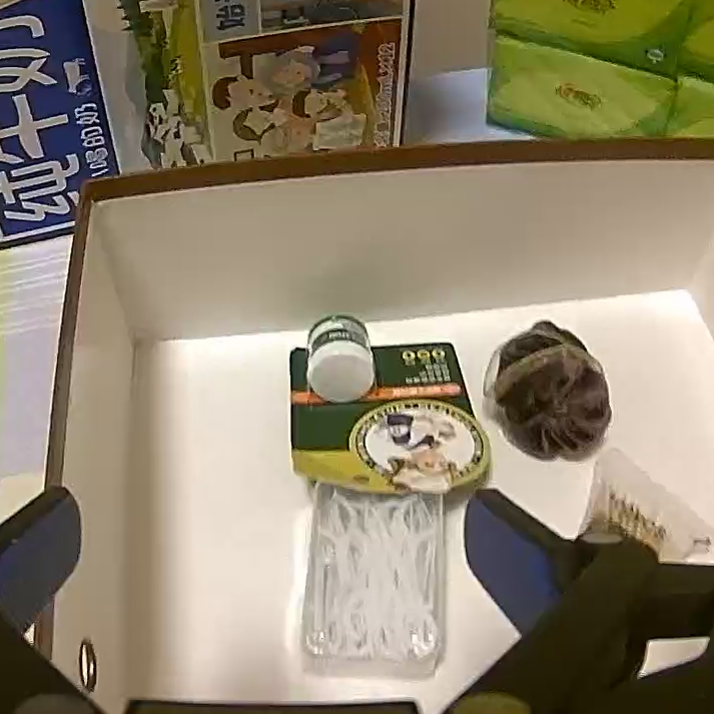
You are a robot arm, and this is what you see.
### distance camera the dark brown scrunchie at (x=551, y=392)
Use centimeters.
That's 32.6 centimeters.

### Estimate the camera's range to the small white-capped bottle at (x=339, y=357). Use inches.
Looks like 13.8 inches.

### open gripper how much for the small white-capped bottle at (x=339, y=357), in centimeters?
Close to 3.2 centimeters.

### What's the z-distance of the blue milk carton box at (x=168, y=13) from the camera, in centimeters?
About 37.2 centimeters from the camera.

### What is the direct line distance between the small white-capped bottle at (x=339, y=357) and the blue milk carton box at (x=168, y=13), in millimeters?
202 millimeters or so.

